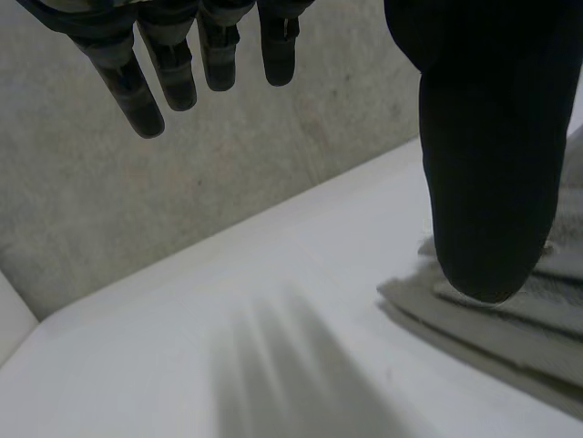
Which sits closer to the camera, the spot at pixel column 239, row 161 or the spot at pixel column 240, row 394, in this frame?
The spot at pixel column 240, row 394.
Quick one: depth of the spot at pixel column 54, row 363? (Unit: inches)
16.8 inches.
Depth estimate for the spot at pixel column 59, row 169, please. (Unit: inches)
23.6 inches.
